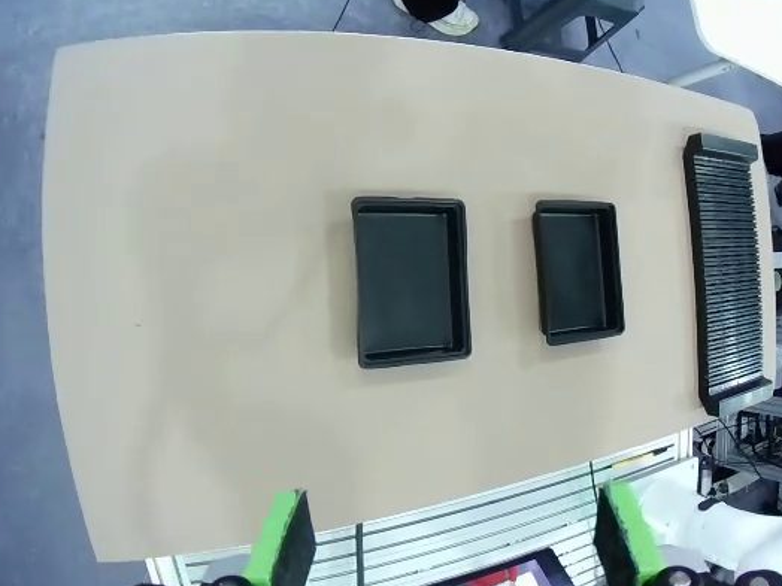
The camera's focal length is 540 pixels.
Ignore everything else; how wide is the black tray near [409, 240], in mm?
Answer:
Approx. 128 mm
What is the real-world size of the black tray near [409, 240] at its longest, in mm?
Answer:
Approx. 189 mm
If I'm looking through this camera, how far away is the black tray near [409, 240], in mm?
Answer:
Approx. 630 mm
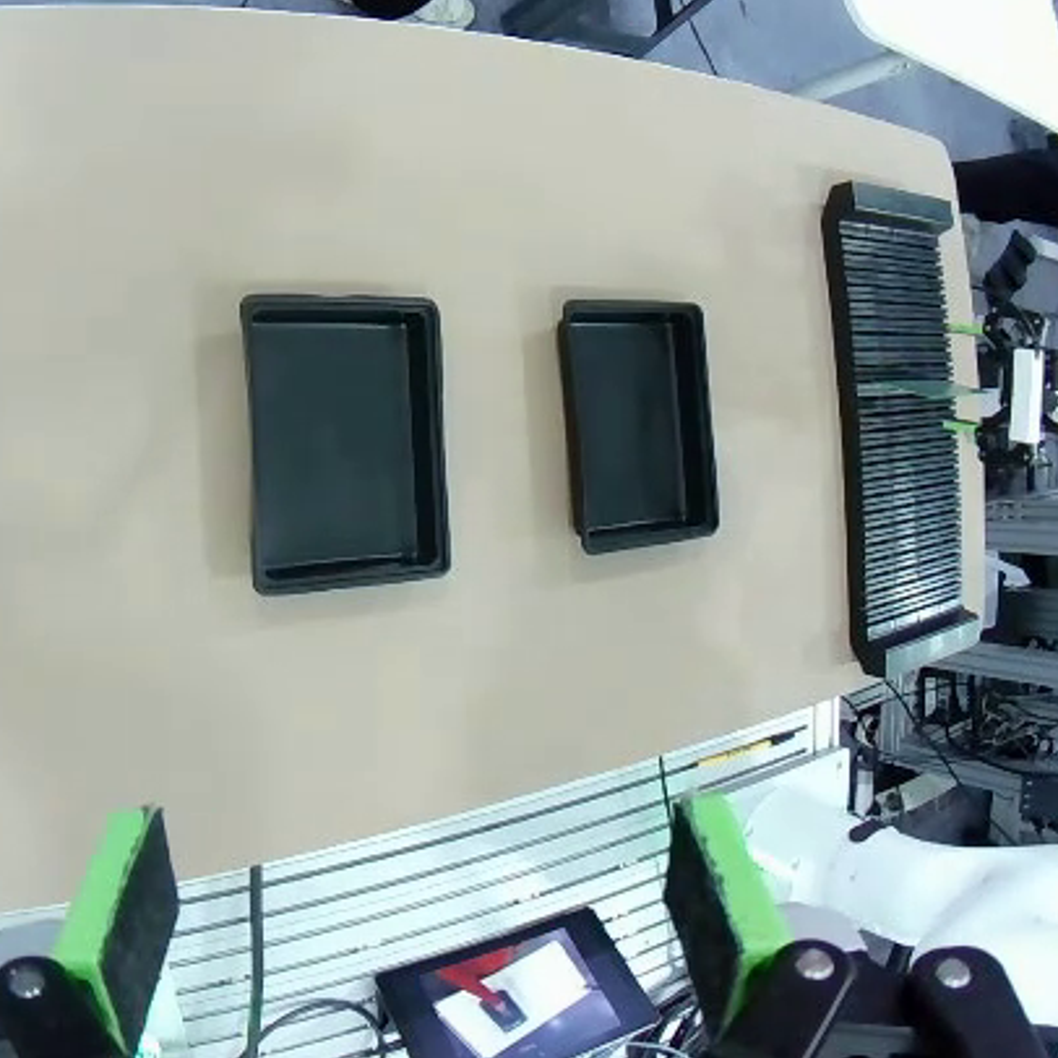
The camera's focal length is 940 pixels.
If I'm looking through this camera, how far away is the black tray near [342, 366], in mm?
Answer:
Approx. 629 mm
